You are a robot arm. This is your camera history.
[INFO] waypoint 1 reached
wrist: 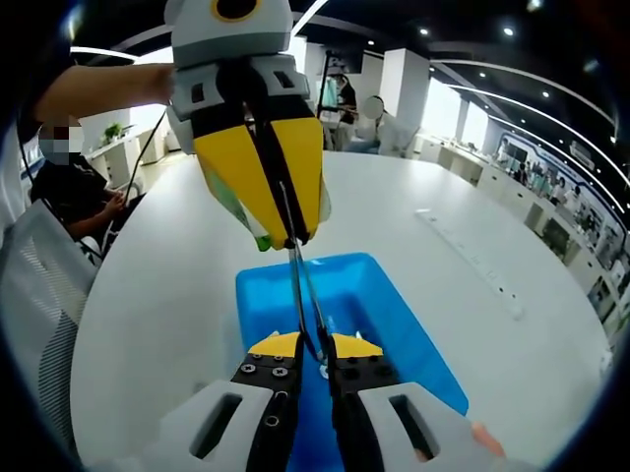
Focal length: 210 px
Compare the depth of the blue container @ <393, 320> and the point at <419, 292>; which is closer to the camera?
The blue container @ <393, 320>.
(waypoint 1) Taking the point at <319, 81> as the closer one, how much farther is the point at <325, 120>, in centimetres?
41.1 cm.
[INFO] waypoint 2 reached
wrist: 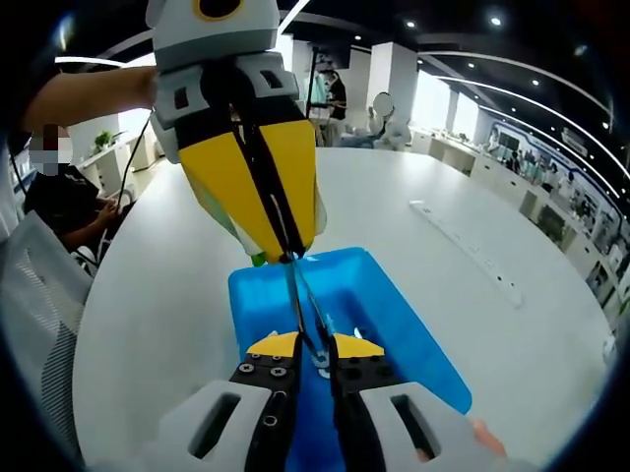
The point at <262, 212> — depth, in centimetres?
6.2 cm.
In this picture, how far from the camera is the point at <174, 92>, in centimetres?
6.5 cm.
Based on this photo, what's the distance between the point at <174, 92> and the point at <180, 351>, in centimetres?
19.2 cm.
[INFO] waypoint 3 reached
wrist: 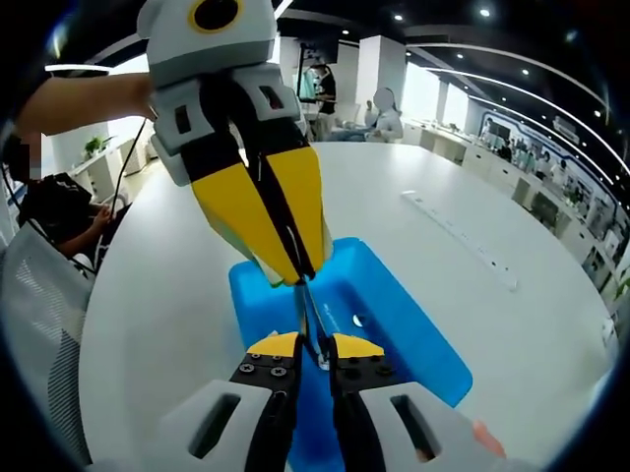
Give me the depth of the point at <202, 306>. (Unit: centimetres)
17.9 cm.
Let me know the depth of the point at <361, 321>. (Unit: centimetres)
17.8 cm.
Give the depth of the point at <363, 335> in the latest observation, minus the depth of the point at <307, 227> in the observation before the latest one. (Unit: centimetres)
10.1 cm.
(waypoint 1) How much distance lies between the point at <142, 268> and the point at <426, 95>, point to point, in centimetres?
481.1 cm.
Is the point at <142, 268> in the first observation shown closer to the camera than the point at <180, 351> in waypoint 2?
No.
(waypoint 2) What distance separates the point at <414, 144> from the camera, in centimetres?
267.8 cm.
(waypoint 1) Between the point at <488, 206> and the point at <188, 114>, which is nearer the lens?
The point at <188, 114>.
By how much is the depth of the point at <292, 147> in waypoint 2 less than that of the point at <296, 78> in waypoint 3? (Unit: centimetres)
134.9 cm.
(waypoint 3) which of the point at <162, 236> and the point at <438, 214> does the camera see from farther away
The point at <438, 214>.
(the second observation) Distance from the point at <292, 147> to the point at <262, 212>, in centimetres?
2.7 cm.
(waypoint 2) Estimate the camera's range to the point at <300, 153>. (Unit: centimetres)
6.9 cm.
